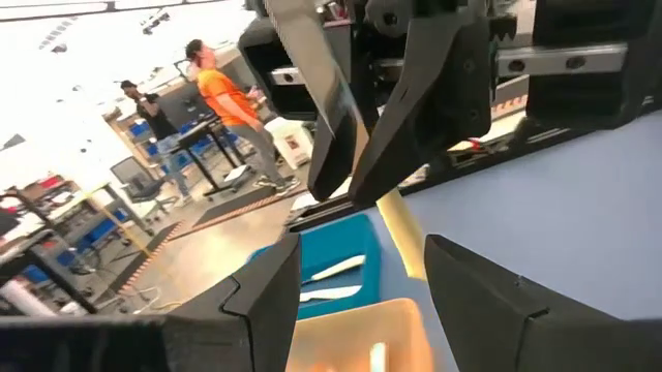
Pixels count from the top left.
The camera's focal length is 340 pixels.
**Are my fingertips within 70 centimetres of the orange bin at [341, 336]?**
Yes.

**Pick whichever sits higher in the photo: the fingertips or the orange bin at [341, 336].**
The fingertips.

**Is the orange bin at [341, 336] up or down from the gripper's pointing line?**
Down.

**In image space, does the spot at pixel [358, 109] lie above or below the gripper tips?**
Above.

